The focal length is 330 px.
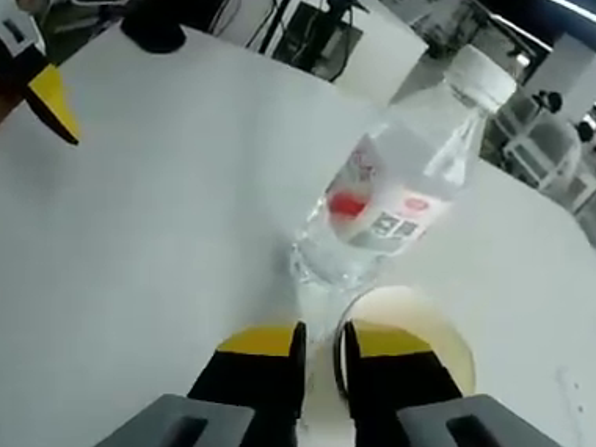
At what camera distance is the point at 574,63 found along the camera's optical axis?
3.078 metres

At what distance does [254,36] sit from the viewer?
136.1cm

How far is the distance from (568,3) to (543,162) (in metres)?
2.991

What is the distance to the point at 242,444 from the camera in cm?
5.5

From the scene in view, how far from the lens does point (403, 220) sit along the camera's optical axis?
0.155 m

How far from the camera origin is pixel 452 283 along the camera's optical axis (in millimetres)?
299

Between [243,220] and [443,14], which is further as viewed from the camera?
[443,14]

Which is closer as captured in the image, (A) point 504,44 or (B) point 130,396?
(B) point 130,396

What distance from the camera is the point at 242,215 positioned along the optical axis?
0.241m

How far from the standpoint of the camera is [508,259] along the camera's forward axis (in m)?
0.383

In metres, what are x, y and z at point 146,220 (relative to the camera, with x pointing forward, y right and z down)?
(0.201, -0.098, 0.001)

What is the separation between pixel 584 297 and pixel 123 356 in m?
0.687

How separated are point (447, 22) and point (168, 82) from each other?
513.6 centimetres

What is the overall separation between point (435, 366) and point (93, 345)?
15.5 centimetres

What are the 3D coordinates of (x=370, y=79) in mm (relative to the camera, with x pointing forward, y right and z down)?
(1766, 421, -830)

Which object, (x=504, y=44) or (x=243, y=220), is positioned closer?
(x=243, y=220)

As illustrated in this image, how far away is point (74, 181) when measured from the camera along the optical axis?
188 millimetres

